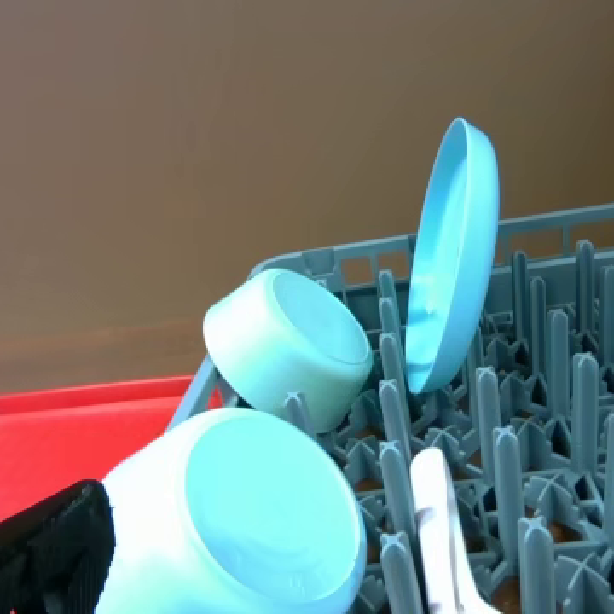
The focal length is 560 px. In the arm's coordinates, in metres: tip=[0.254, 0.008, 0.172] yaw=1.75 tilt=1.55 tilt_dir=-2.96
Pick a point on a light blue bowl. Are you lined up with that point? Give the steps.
Light blue bowl: pixel (254, 510)
Spot straight below the gripper: below the picture
Gap right in the picture ≈ -0.061 m
Gap up in the picture ≈ 0.085 m
Picture right, in the arm's axes = (cos(yaw), sin(yaw)) = (cos(1.75), sin(1.75)) = (-0.178, 0.984)
Picture up, in the arm's axes = (-sin(yaw), cos(yaw)) = (-0.984, -0.178)
Move = gap right · picture right + gap up · picture up = -0.061 · (-0.178, 0.984) + 0.085 · (-0.984, -0.178) = (-0.073, -0.075) m
Target = tip + move = (0.254, 0.008) + (-0.073, -0.075) = (0.181, -0.067) m
Length of the move = √((-0.073)² + (-0.075)²) = 0.105 m
Lined up (within 0.02 m)? 0.105 ≥ 0.02, so no
